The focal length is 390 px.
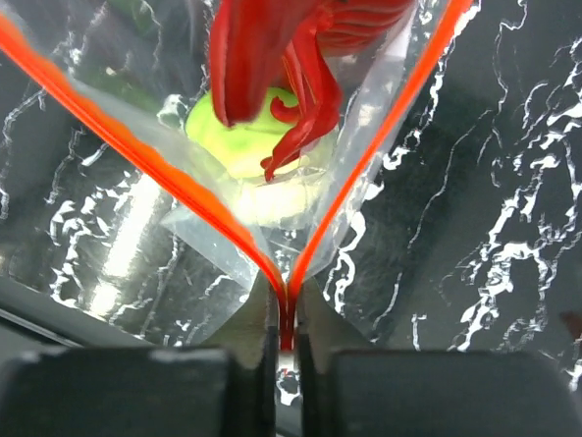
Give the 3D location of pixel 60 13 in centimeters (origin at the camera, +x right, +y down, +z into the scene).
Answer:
(-18.5, -16.4, 31.0)

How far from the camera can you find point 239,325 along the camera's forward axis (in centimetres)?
9.1

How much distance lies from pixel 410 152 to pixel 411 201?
0.041 metres

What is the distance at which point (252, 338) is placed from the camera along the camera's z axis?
0.272ft

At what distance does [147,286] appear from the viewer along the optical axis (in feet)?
1.073

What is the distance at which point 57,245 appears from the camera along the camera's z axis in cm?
32.4

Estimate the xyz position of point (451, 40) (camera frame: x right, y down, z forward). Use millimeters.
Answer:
(131, -145, 313)

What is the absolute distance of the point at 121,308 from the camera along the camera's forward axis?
0.328 meters

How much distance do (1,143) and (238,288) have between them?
0.230 meters

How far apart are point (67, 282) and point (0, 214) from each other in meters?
0.079

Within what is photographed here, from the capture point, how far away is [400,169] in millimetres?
320

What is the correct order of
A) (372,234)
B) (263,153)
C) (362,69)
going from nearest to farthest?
1. (263,153)
2. (362,69)
3. (372,234)

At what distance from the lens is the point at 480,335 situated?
331 millimetres

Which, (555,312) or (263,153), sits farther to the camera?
(555,312)

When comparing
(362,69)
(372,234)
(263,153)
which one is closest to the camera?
(263,153)

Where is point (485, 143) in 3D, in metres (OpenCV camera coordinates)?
(0.162, -0.062, 0.319)

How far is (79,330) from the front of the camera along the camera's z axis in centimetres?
33.1

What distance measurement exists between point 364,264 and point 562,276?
6.83 inches

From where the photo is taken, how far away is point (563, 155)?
12.59 inches

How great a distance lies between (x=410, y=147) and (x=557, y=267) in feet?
0.545

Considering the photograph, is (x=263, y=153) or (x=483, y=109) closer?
(x=263, y=153)

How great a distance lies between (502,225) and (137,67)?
0.330 meters
